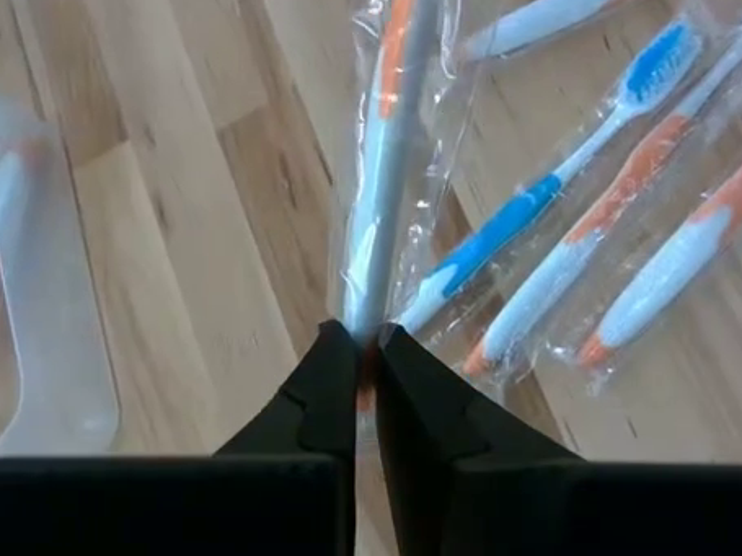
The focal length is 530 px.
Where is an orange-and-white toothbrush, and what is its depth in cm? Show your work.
Pixel: (698, 240)
Edge pixels: (697, 210), (729, 240)
Size in pixels = sqrt((729 - 697)^2 + (240 - 210)^2) = 44 px
Physical size ≈ 1.5 cm
Distance = focal length * physical size / size in pixels = 530 * 1.5 / 44 = 18.1 cm
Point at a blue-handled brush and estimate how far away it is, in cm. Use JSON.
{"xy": [659, 69], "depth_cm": 19.1}
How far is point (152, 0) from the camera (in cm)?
26.5
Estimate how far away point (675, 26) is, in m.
0.190
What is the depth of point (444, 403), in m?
0.072
